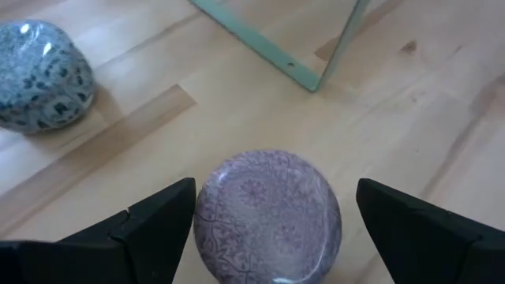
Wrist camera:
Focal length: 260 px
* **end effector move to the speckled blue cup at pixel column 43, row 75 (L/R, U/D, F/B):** 124 mm to the left, then 44 mm up, then 44 mm forward
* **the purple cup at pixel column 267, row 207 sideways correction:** 6 mm to the left
